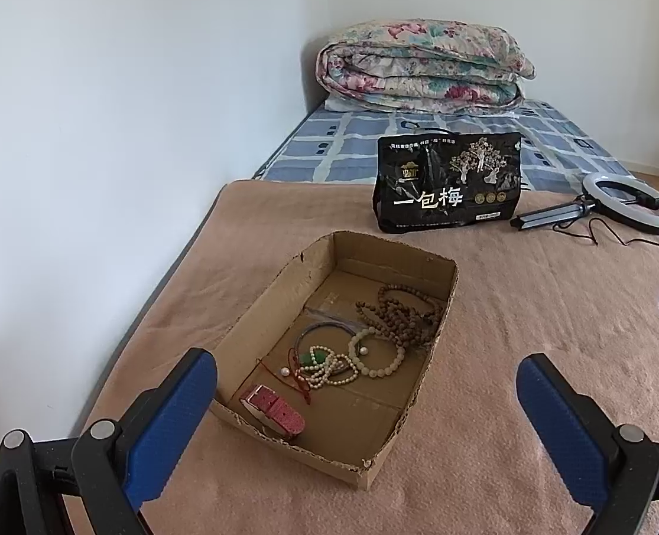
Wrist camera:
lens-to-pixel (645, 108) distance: 1227 mm.
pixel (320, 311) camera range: 420 mm.
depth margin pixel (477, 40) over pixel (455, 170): 416 mm.
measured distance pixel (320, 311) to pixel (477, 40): 1035 mm.
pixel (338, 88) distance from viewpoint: 1097 mm.
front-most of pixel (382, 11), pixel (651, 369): Pixel (651, 369).
